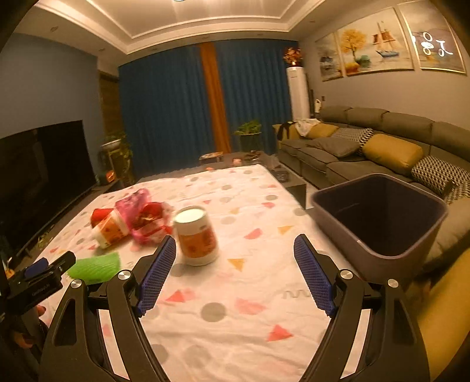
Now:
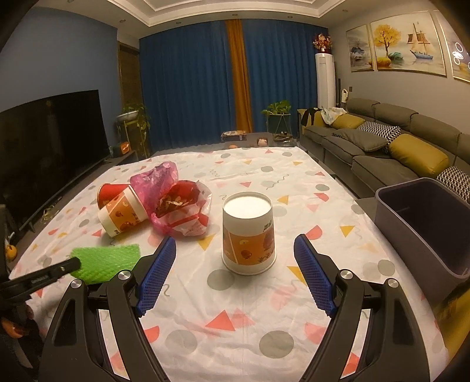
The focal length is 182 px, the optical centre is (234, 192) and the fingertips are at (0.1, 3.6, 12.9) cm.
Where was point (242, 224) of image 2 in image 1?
[184, 227]
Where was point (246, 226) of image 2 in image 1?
[186, 228]
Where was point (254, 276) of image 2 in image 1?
[202, 266]
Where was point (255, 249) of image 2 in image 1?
[198, 245]
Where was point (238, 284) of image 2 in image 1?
[190, 272]
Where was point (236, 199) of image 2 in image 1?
[184, 211]
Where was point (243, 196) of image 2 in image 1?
[190, 209]
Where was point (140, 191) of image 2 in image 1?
[123, 212]
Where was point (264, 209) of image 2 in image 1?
[199, 215]
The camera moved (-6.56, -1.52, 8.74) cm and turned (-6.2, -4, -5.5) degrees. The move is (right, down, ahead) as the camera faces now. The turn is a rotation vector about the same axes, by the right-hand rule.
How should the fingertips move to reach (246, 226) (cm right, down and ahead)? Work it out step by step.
Same point in image 1: (186, 228)
Lens distortion: small
Corrected for the turn = (186, 228) rotated by (6.2, 4, 5.5) degrees = (198, 204)
Parallax in x = 198 - 246 = -48 px
Pixels from centre = 198 - 234 = -36 px
Depth = (focal length × move right - pixels from centre × move ahead) / parallax = (182 × (-6.56) - (-36) × 8.74) / (-48) = (-1193.92 - (-314.64)) / (-48) = -879.28 / (-48) = 18.3 cm
Right of the camera = (x - centre x) × depth / focal length = (246 - 234) × 18.3 / 182 = 1.2 cm
Down from the camera = (y - centre y) × depth / focal length = (226 - 192) × 18.3 / 182 = 3.4 cm
From the fingertips = (right, down, depth) - fingertips = (1.2, 3.4, 18.3) - (0.1, 3.6, 12.9) = (1.1, -0.2, 5.4) cm
Between the fingers? no
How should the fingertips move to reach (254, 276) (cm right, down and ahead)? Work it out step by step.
Same point in image 1: (202, 266)
Lens distortion: too large to triangulate
Depth by eye ≈ 19.9 cm
Right of the camera ≈ 2.4 cm
Down from the camera ≈ 10.1 cm
From the fingertips = (right, down, depth) - fingertips = (2.4, 10.1, 19.9) - (0.1, 3.6, 12.9) = (2.3, 6.5, 7.0) cm
Between the fingers? no
